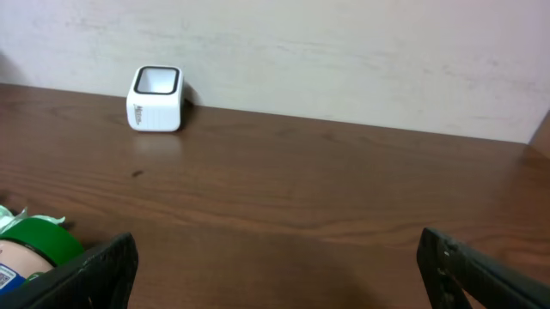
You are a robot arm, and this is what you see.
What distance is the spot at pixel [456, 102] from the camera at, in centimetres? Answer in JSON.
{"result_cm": 57.5}
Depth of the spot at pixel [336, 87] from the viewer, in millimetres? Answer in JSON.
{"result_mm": 577}
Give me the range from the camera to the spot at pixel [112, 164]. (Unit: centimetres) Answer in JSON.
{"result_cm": 39.9}
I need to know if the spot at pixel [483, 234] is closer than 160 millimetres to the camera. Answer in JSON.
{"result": false}
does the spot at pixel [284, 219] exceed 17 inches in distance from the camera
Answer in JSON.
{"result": false}
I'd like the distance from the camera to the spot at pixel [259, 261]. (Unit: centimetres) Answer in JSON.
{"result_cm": 28.6}
